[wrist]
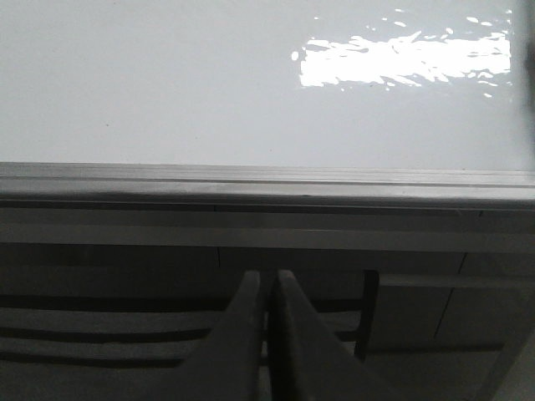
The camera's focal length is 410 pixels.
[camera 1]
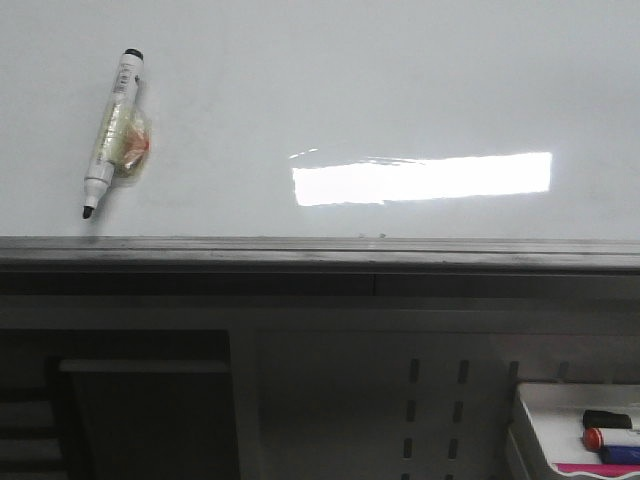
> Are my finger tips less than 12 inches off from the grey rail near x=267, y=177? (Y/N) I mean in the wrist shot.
Y
